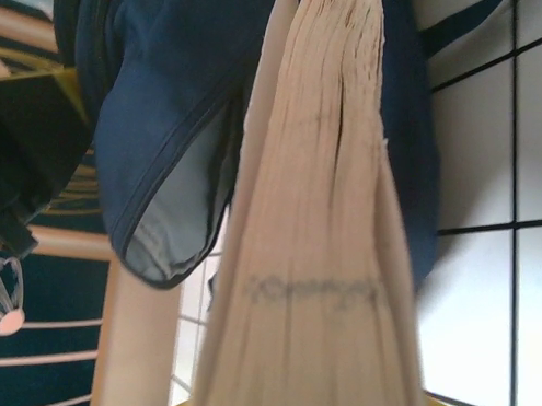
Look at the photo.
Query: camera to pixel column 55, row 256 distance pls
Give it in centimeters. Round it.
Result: approx. 73 centimeters
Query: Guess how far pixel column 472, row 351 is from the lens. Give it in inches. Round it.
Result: approx. 9 inches
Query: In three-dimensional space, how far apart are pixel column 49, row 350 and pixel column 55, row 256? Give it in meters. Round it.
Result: approx. 0.15 meters
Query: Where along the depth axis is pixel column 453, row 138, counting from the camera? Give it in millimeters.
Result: approx. 272 millimeters
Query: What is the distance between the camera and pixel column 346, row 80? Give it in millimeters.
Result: approx. 88 millimeters
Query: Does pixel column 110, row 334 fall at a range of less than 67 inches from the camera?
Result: yep
